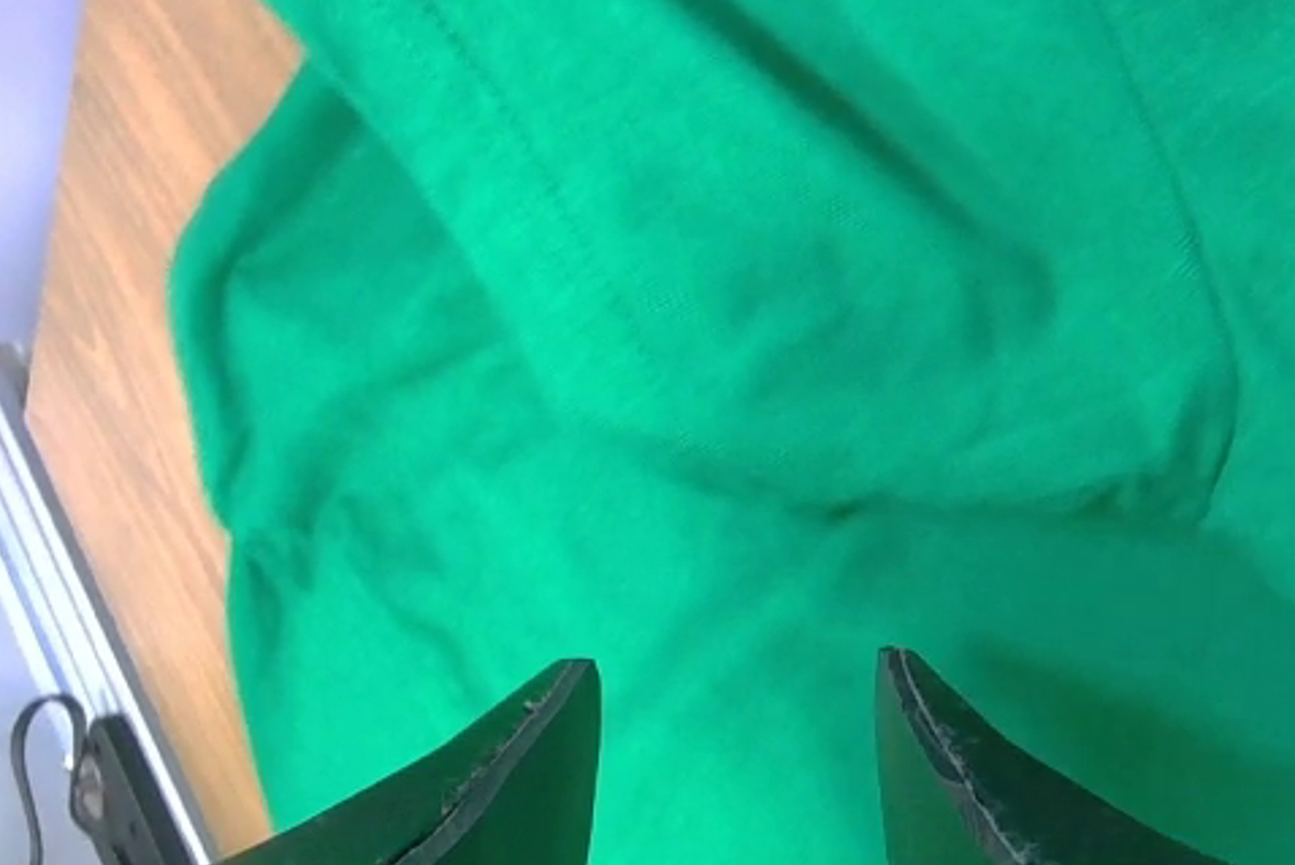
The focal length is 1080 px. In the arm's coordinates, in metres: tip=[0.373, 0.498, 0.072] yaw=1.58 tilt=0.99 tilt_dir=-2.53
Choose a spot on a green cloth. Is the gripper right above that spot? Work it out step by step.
Green cloth: pixel (1082, 291)
Where the gripper would land: (862, 638)
Offset right in the image ≈ 0.039 m
Offset up in the image ≈ 0.051 m
Image right, in the arm's axes = (cos(yaw), sin(yaw)) = (cos(1.58), sin(1.58)) = (-0.009, 1.000)
Image up, in the arm's axes = (-sin(yaw), cos(yaw)) = (-1.000, -0.009)
Move = offset right * image right + offset up * image up = 0.039 * (-0.009, 1.000) + 0.051 * (-1.000, -0.009) = (-0.051, 0.039) m
Target = tip + move = (0.373, 0.498) + (-0.051, 0.039) = (0.322, 0.537) m
Length of the move = sqrt((-0.051)^2 + 0.039^2) = 0.064 m
Lined up (within 0.02 m)? 0.064 >= 0.02, so no
